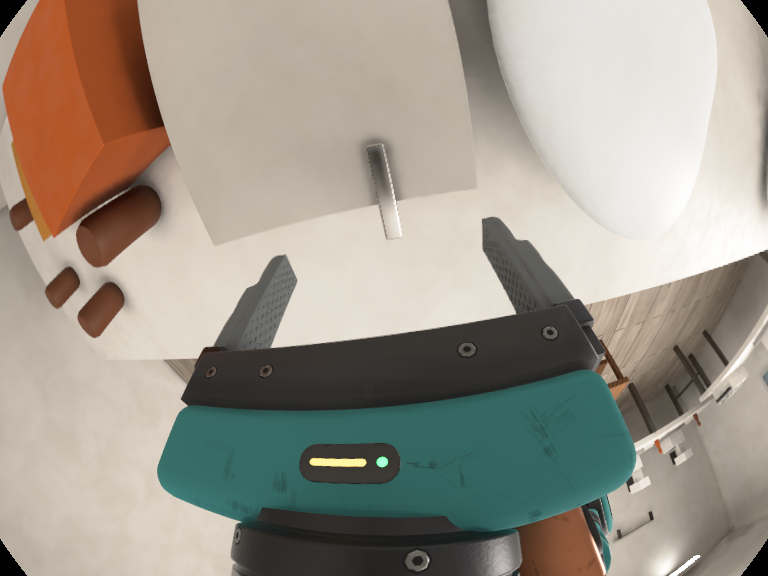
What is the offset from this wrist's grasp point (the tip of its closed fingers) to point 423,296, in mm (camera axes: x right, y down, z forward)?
(66, 35, 307)

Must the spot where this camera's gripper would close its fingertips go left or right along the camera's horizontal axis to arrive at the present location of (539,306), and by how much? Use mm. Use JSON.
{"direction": "right", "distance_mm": 52}

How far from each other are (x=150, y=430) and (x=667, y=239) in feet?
11.005

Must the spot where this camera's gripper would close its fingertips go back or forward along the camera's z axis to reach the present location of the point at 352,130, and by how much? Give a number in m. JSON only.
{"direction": "forward", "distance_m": 0.049}

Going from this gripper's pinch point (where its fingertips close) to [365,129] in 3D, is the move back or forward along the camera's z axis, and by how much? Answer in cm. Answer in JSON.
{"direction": "forward", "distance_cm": 4.9}

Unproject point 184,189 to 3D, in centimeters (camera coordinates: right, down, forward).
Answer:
(-31.2, -15.4, 33.5)

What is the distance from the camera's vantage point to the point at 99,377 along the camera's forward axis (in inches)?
50.64

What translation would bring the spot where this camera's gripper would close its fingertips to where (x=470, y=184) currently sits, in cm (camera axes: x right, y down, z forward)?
(7.8, -7.2, 7.6)

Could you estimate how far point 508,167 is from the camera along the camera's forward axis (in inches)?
12.75

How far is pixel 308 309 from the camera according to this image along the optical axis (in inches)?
18.83

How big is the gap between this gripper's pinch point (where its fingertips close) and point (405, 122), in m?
0.123

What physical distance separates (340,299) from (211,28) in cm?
42.2

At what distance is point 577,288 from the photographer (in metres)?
0.446

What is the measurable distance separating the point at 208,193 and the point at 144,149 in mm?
147

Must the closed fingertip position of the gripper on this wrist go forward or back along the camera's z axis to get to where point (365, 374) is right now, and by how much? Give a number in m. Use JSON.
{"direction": "back", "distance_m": 0.092}

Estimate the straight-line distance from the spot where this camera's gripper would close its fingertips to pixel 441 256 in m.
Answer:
0.276

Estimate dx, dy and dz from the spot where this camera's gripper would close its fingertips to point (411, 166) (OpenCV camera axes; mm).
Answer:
(24, -83, 68)

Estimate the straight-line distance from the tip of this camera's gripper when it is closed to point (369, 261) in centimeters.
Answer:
26.8

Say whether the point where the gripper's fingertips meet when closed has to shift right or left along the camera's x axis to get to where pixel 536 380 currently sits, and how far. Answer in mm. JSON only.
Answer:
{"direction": "right", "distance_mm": 32}

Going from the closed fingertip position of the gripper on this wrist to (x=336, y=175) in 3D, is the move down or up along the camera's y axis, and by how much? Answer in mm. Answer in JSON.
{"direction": "up", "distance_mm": 77}
